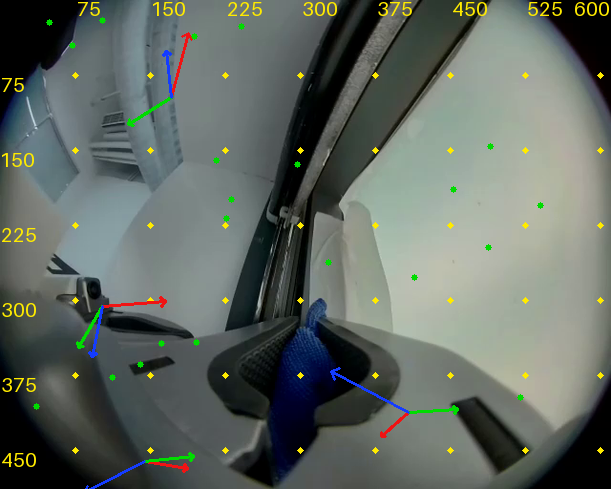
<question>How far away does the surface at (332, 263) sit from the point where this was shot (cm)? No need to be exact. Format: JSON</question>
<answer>{"result_cm": 17}</answer>
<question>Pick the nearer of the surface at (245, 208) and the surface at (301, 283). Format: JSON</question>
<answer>{"result": "surface at (301, 283)"}</answer>
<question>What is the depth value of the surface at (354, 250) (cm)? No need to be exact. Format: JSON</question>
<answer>{"result_cm": 16}</answer>
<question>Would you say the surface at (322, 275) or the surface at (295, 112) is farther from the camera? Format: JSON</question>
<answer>{"result": "surface at (322, 275)"}</answer>
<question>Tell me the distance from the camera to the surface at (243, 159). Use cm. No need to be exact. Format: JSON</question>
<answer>{"result_cm": 27}</answer>
